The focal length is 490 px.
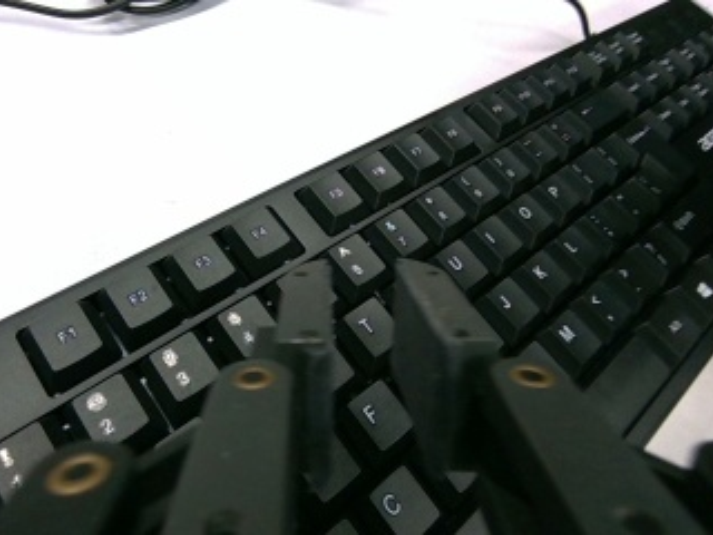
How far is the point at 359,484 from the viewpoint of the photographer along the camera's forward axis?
11.6 cm

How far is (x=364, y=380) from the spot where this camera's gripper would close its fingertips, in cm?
2.8

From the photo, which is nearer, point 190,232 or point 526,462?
point 526,462

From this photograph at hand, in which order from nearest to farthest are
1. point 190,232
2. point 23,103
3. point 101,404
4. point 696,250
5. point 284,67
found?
point 101,404
point 190,232
point 23,103
point 696,250
point 284,67

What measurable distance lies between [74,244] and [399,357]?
108 mm

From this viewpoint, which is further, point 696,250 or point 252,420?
point 696,250

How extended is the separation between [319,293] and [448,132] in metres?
0.11

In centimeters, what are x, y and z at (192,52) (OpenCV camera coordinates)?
(-7.0, -9.2, 20.2)

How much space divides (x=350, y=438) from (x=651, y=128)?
0.19 metres

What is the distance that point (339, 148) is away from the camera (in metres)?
0.20

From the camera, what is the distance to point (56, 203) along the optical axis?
5.94 inches

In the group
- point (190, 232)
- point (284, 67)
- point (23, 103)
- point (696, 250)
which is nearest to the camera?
point (190, 232)

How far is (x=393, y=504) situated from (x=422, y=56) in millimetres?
205

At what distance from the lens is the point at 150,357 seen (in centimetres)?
11.3

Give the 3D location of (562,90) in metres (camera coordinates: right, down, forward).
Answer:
(0.088, -0.076, 0.213)

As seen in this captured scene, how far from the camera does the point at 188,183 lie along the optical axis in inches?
6.61

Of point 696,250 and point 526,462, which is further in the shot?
point 696,250

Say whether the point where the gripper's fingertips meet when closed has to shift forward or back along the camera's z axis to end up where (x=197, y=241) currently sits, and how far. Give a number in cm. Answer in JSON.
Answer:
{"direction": "forward", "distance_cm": 1.8}

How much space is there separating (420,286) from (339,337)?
45 mm

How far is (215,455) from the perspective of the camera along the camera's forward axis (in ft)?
0.18

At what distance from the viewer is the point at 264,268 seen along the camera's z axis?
0.14 meters

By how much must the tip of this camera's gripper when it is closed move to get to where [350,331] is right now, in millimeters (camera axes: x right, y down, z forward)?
(-3, 10, 18)

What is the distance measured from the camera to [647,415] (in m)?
0.15

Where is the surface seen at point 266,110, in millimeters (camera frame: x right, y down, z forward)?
(-37, -64, 196)

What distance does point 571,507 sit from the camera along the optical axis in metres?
0.05

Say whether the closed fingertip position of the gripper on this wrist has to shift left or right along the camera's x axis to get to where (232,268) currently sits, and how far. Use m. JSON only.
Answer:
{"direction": "left", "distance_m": 0.035}

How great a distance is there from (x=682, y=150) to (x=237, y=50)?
201 mm
